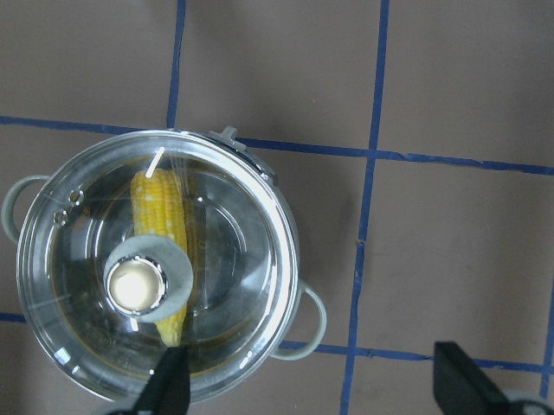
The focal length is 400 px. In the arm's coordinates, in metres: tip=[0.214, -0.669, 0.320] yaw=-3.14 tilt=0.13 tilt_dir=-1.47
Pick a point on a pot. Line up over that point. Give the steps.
Pot: at (83, 241)
Where the gripper would land: (297, 283)
Gap right in the image ≈ -0.202 m
Gap up in the image ≈ 0.038 m
Image right, in the arm's axes = (cos(yaw), sin(yaw)) = (cos(-3.14), sin(-3.14)) = (-1.000, -0.002)
Image up, in the arm's axes = (-sin(yaw), cos(yaw)) = (0.002, -1.000)
Move = gap right * image right + gap up * image up = -0.202 * (-1.000, -0.002) + 0.038 * (0.002, -1.000) = (0.202, -0.038) m
Goal = tip + move = (0.214, -0.669) + (0.202, -0.038) = (0.416, -0.707) m
Distance to move = sqrt(0.202^2 + (-0.038)^2) = 0.206 m
Lined up to begin with (within 0.02 m)? 0.206 >= 0.02, so no
